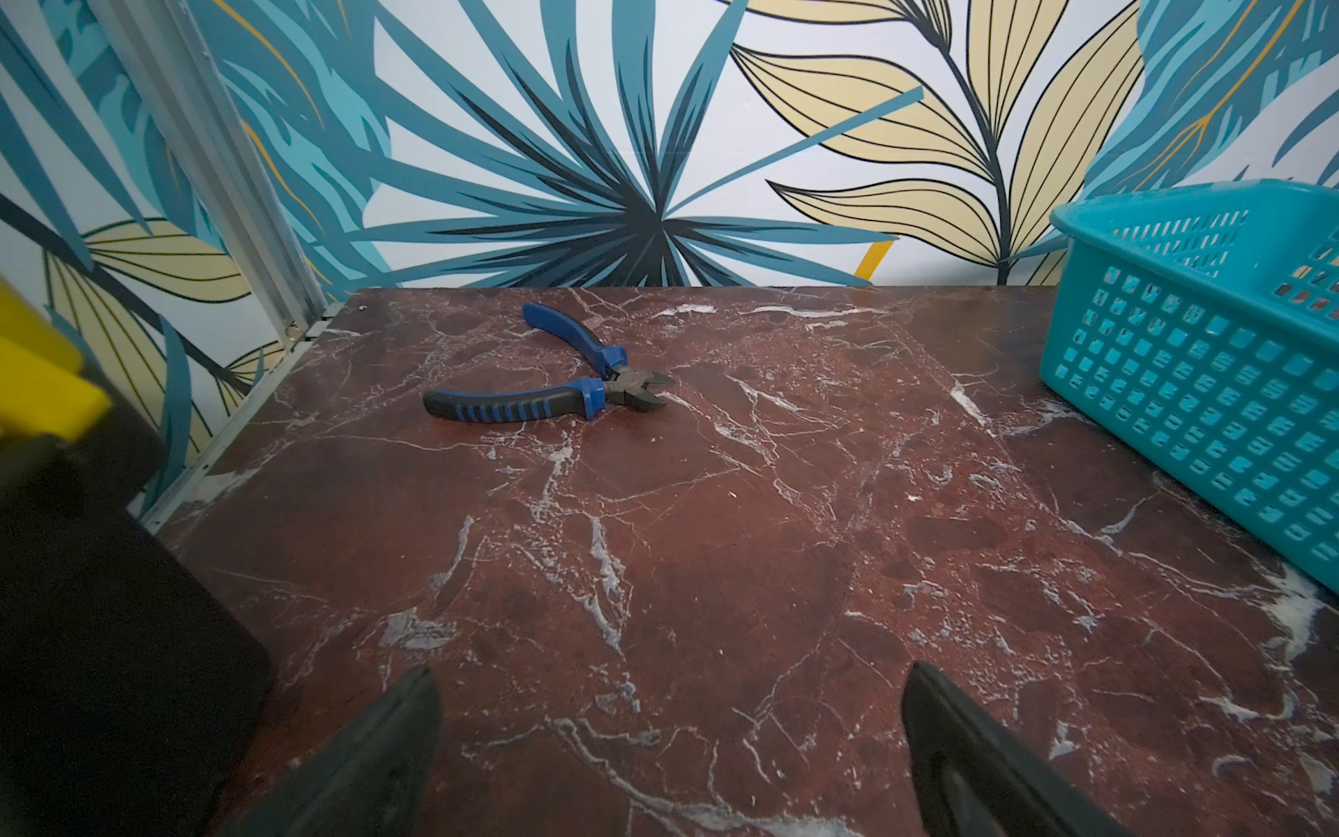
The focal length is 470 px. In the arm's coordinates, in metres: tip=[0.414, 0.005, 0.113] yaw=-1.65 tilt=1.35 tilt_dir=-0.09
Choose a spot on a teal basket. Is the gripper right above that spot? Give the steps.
Teal basket: pixel (1192, 344)
Going straight down, the gripper lands at: (651, 820)
Error right in the image ~ 0.273 m
Error up in the image ~ 0.166 m
Image right, in the arm's axes = (cos(yaw), sin(yaw)) = (cos(-1.65), sin(-1.65)) = (-0.079, -0.997)
Image up, in the arm's axes = (-sin(yaw), cos(yaw)) = (0.997, -0.079)
Move = error right * image right + error up * image up = 0.273 * (-0.079, -0.997) + 0.166 * (0.997, -0.079) = (0.144, -0.285) m
Goal = tip + move = (0.414, 0.005) + (0.144, -0.285) = (0.558, -0.280) m
Length of the move = sqrt(0.144**2 + (-0.285)**2) = 0.319 m
Lined up (within 0.02 m)? 0.319 >= 0.02, so no
